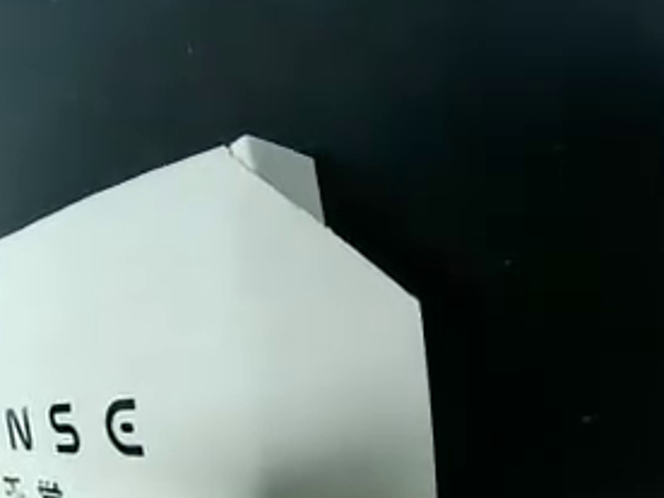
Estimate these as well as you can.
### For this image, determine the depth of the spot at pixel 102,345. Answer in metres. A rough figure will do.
The spot at pixel 102,345 sits about 0.13 metres away.

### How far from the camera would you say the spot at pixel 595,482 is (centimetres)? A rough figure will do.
12 centimetres.

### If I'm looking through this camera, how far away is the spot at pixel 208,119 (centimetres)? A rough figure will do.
Maybe 16 centimetres.

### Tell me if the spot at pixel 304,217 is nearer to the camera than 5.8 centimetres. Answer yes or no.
no

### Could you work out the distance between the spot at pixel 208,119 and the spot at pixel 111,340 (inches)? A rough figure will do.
The distance is about 3 inches.

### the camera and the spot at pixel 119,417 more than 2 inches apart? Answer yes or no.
yes

